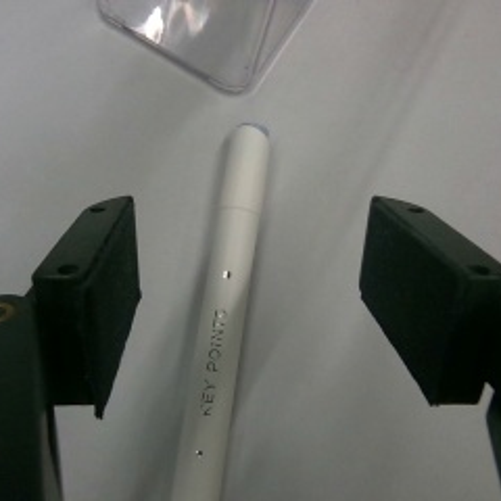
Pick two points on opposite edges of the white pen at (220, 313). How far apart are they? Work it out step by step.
Physical size ≈ 1.2 cm
Endpoints: (202, 310), (245, 317)
Apparent size = √((245 - 202)² + (317 - 310)²) = 44 px
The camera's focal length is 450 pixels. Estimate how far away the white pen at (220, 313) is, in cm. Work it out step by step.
Depth = focal length × physical size / apparent size = 450 × 1.2 / 44 = 12.3 cm
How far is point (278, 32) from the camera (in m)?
0.16
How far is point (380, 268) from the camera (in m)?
0.10
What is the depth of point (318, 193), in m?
0.14
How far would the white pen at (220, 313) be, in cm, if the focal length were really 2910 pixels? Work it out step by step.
Depth = focal length × physical size / apparent size = 2910 × 1.2 / 44 = 79.4 cm
